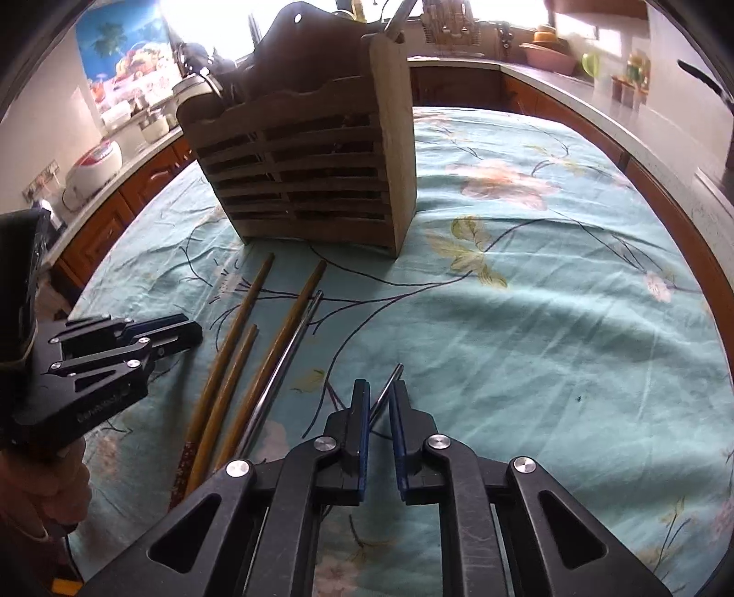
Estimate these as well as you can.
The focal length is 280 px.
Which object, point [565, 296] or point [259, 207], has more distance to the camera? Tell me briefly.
Point [259, 207], by depth.

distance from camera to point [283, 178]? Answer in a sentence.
It's roughly 157 mm from the lens.

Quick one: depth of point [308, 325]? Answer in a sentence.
I'd estimate 162 mm.

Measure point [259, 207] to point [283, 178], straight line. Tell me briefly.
Roughly 37 mm in a straight line.

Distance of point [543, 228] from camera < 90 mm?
nope

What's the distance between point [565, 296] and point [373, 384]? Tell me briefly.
Estimated: 125 mm.

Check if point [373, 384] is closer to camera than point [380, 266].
yep

